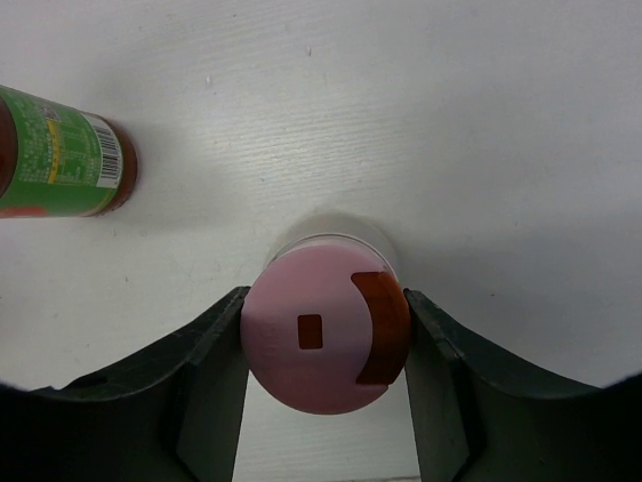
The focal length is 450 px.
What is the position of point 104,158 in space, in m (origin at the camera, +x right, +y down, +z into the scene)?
(-0.100, -0.038, 0.207)

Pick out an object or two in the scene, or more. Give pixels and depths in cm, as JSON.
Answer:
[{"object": "green-labelled slim bottle", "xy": [46, 159], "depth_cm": 17.2}, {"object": "pink-capped bottle", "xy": [314, 308], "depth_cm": 12.1}]

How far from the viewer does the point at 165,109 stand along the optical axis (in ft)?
0.76

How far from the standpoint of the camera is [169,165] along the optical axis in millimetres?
235

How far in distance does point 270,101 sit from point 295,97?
0.042ft

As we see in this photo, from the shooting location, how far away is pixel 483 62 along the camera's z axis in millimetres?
209

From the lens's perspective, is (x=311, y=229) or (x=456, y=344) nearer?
(x=456, y=344)

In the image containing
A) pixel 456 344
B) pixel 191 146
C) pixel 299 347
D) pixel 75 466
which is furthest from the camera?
pixel 191 146

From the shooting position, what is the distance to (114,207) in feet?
0.77

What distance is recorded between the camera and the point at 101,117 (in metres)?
0.23

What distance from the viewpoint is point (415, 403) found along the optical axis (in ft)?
0.41

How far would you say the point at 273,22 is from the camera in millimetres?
222

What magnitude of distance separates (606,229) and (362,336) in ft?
0.50

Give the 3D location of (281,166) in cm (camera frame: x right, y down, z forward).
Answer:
(-2.0, -3.8, 22.7)

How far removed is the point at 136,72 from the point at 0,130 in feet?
0.32

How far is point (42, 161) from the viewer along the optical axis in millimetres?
170

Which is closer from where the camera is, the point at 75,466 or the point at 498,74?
the point at 75,466

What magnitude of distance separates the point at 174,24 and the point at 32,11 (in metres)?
0.08
